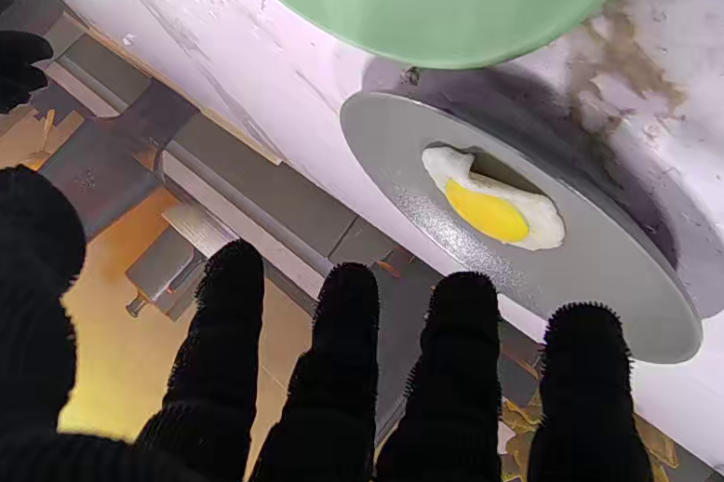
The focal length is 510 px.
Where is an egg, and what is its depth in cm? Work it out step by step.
Pixel: (513, 214)
Edges: (422, 163), (562, 242)
Size in the image = √((562 - 422)² + (242 - 163)²) = 161 px
True size ≈ 7.4 cm
Depth = focal length · true size / size in the image = 510 · 7.4 / 161 = 23.4 cm
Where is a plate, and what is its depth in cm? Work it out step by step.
Pixel: (608, 267)
Edges: (344, 105), (701, 336)
Size in the image = √((701 - 344)² + (336 - 105)²) = 425 px
True size ≈ 16.7 cm
Depth = focal length · true size / size in the image = 510 · 16.7 / 425 = 20.0 cm
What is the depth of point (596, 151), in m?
0.166
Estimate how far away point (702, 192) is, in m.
0.146
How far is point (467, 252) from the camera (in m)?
0.300
